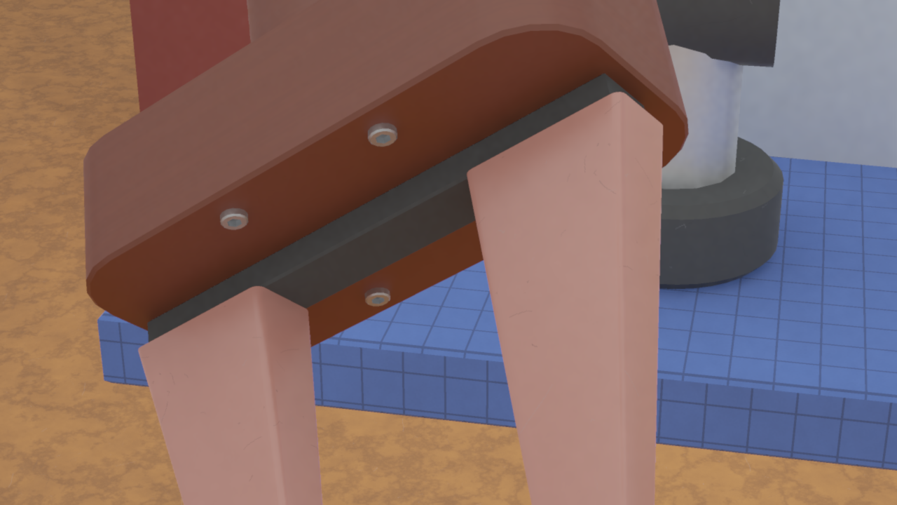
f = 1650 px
In this image, the depth of the surface at (x=109, y=148) is roughly thirty-one centimetres.
In this image, the depth of the surface at (x=626, y=11) is roughly twenty-eight centimetres.
In this image, the depth of the surface at (x=558, y=179) is roughly twenty-seven centimetres.
In this image, the depth of the surface at (x=216, y=73) is roughly thirty centimetres.
